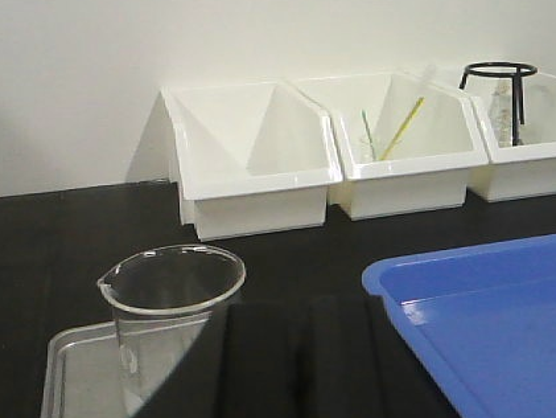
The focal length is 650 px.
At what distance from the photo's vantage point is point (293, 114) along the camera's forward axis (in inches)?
28.53

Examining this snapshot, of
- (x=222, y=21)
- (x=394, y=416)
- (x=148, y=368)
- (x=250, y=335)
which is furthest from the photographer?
(x=222, y=21)

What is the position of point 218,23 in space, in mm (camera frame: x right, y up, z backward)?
(-71, 222, -776)

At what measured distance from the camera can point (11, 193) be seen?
0.79 metres

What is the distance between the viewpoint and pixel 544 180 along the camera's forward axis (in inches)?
27.88

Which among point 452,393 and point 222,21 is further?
point 222,21

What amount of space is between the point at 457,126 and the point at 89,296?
1.339ft

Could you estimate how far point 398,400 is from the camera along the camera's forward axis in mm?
80

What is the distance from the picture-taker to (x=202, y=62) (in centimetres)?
78.9

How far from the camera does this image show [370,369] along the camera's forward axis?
0.290ft

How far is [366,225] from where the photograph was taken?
2.173 ft

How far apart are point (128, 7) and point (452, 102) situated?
381 millimetres

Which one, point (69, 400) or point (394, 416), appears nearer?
point (394, 416)

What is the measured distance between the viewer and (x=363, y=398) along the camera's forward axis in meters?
0.08

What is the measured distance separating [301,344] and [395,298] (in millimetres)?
417

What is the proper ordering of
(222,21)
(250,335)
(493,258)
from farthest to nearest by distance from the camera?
(222,21)
(493,258)
(250,335)

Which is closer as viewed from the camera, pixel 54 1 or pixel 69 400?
pixel 69 400

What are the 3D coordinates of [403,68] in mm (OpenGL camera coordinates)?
(167, 187, -855)

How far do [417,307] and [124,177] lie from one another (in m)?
0.45

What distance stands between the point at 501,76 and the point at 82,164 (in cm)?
50.0

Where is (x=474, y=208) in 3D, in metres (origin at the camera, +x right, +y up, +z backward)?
(0.211, 0.001, -0.694)

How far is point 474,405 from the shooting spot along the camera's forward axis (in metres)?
0.35

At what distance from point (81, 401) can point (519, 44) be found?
737 mm
